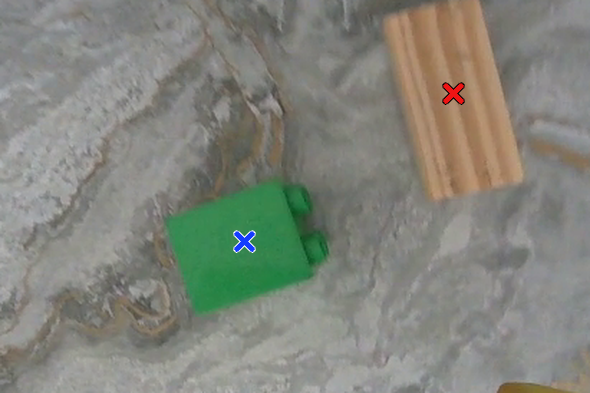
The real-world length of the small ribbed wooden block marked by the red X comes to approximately sixty millimetres.
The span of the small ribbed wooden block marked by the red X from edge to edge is thirty millimetres.
